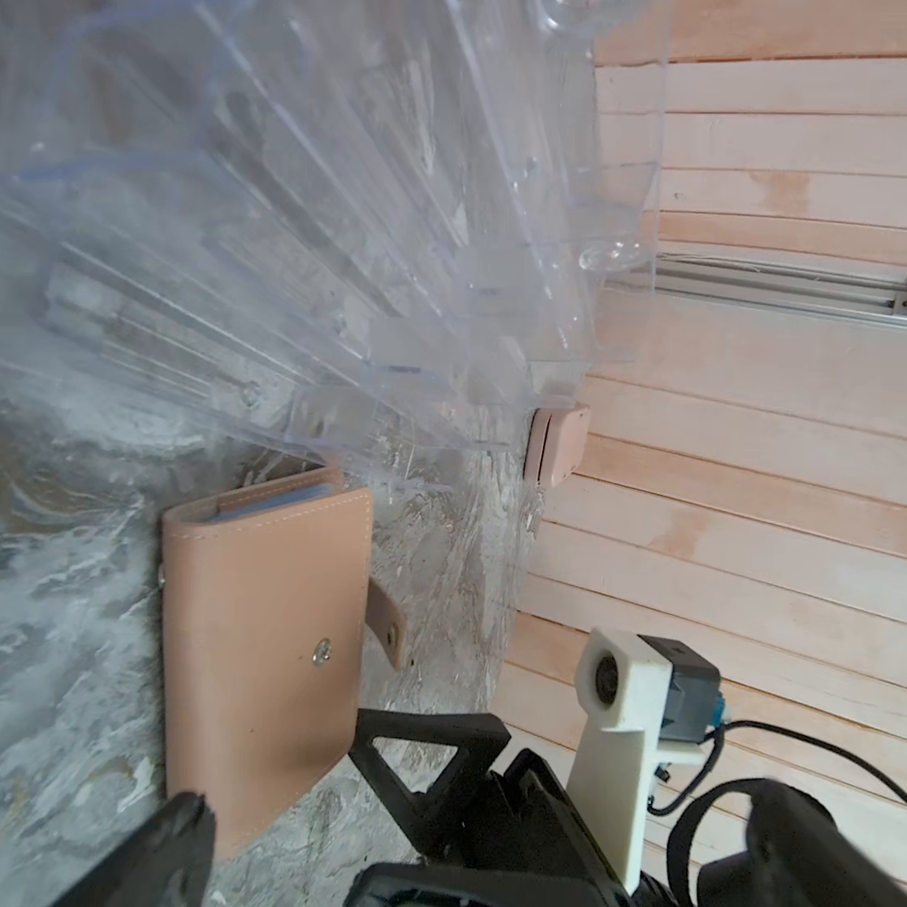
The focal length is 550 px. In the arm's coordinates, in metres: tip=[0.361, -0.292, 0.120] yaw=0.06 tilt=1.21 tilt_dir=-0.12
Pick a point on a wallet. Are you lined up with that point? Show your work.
Wallet: pixel (261, 641)
Spot straight below the gripper: (59, 637)
Gap right in the image ≈ 0.034 m
Gap up in the image ≈ -0.032 m
Image right, in the arm's axes = (cos(yaw), sin(yaw)) = (cos(0.06), sin(0.06)) = (0.998, 0.060)
Image up, in the arm's axes = (-sin(yaw), cos(yaw)) = (-0.060, 0.998)
Move = gap right × image right + gap up × image up = 0.034 × (0.998, 0.060) + (-0.032) × (-0.060, 0.998) = (0.036, -0.030) m
Goal = tip + move = (0.361, -0.292) + (0.036, -0.030) = (0.397, -0.322) m
Length of the move = √(0.036² + (-0.030)²) = 0.047 m
Lined up (within 0.02 m)? 0.047 ≥ 0.02, so no
